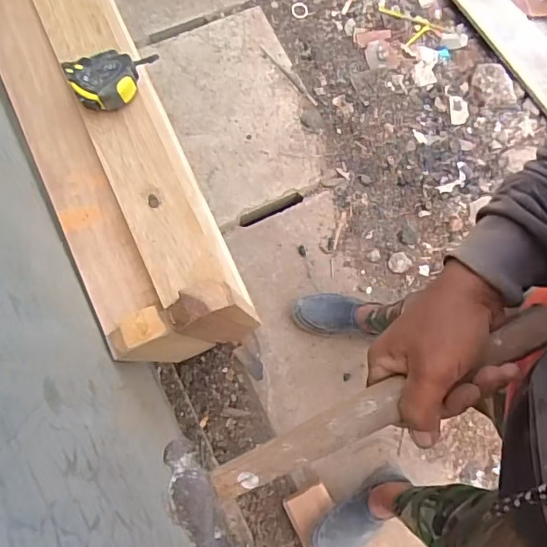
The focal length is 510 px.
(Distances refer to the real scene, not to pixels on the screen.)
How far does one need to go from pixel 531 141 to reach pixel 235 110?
832 millimetres

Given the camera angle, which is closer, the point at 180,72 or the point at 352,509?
the point at 352,509

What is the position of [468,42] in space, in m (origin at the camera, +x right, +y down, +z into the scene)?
(0.578, -0.684, 1.504)

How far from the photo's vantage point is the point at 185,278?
80.1cm

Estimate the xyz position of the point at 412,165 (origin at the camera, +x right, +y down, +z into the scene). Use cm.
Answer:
(38.5, -30.0, 141.1)

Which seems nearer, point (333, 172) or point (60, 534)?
point (60, 534)

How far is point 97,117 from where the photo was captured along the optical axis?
2.777 ft

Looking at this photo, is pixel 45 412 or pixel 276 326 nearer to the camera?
pixel 45 412

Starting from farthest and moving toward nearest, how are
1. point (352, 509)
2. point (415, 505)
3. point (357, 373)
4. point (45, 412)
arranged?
point (357, 373) > point (352, 509) > point (415, 505) > point (45, 412)

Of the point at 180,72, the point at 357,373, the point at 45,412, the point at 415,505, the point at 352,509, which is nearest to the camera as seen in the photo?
the point at 45,412

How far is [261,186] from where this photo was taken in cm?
139.1

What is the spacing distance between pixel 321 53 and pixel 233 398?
1.02 m

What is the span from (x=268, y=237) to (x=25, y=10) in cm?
72.6

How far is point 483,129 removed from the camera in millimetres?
1427

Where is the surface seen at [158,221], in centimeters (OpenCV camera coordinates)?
(-18.5, -8.3, 81.5)

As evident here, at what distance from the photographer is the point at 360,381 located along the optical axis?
1293mm

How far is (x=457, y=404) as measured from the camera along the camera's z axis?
1.282ft

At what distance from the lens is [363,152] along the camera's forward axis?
4.677ft

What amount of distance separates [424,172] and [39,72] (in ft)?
3.21

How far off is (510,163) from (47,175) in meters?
1.18

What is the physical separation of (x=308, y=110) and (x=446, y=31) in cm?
50.2

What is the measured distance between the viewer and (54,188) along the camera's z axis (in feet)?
2.80

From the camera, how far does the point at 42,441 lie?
0.41m
